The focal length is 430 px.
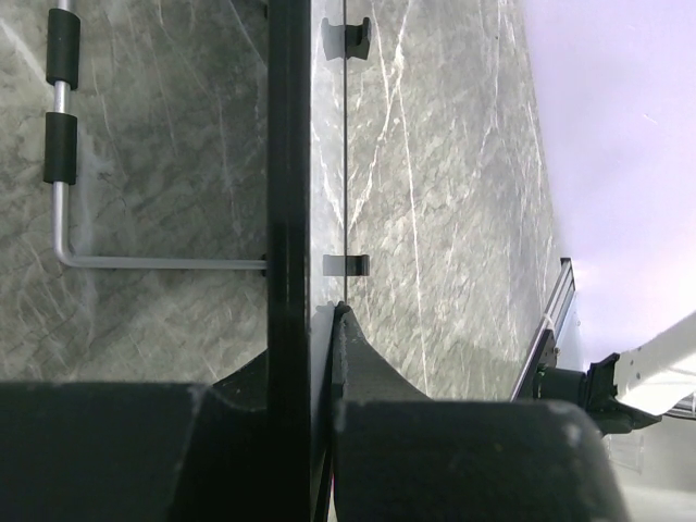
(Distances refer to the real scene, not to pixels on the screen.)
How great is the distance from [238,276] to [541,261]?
56.3 cm

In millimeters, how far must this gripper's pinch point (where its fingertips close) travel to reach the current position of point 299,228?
84

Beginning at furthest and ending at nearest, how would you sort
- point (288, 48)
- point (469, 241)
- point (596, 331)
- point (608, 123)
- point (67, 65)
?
point (596, 331) → point (608, 123) → point (469, 241) → point (67, 65) → point (288, 48)

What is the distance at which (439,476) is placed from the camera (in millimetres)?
30

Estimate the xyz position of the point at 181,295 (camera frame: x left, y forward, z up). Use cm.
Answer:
(8.0, 20.5, -1.5)

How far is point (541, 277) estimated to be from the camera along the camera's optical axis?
66.2cm

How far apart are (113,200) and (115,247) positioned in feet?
0.07

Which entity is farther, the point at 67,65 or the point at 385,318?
the point at 385,318

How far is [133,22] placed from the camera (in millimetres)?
186

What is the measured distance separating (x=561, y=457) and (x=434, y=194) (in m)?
0.38

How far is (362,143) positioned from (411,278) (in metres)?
0.12

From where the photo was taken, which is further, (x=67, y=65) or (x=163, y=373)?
(x=163, y=373)

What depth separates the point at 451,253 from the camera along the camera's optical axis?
42.4cm

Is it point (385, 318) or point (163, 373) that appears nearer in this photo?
point (163, 373)

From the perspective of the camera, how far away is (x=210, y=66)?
21.6cm

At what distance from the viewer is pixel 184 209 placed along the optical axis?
0.21m

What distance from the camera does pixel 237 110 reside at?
22.9 cm

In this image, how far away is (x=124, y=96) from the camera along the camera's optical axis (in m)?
0.18

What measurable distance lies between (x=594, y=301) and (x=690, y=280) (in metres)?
0.16

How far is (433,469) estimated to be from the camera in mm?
31

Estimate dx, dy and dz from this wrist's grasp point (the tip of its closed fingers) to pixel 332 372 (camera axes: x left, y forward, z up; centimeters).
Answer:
(-0.3, -6.1, -0.5)

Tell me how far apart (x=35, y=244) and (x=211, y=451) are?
0.16m

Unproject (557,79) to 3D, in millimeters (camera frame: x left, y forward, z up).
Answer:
(-321, 642, 280)

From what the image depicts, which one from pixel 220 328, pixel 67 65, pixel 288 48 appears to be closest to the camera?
pixel 288 48

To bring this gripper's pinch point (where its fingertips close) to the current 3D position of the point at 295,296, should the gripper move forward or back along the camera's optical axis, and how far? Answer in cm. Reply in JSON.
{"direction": "back", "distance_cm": 8.0}

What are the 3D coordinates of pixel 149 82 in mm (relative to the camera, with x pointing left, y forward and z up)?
(90, 192, 83)

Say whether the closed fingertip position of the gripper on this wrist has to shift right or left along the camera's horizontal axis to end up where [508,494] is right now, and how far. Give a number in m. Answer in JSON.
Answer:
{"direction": "right", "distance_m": 0.017}
